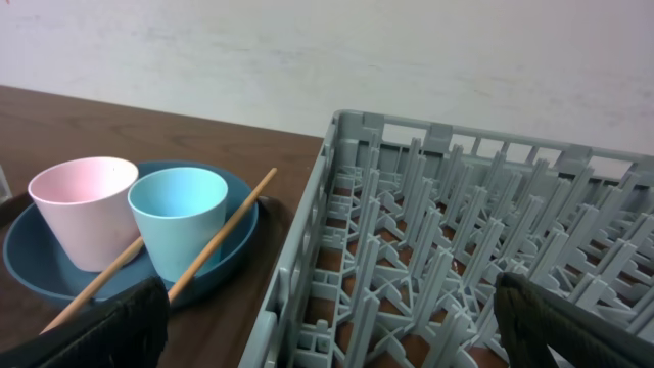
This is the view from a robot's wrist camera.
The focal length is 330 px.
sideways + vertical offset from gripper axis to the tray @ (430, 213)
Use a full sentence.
To line the gripper up with the tray @ (430, 213) in its own frame, it should move 8.9 cm to the right and 6.8 cm down.
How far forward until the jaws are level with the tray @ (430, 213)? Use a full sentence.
Measured along the approach axis, the fingertips are short of the tray @ (430, 213) by 17.2 cm.
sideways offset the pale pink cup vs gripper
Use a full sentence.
The horizontal offset in the image from the tool tip to the pale pink cup is 21.8 cm to the left.
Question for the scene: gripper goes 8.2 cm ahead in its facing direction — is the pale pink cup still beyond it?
yes
